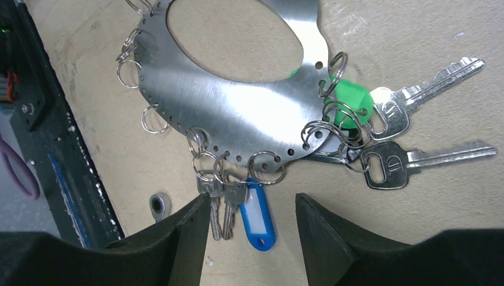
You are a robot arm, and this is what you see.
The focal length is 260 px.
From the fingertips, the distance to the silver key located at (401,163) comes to 3.1 inches.
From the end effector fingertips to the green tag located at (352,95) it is 2.9 inches.
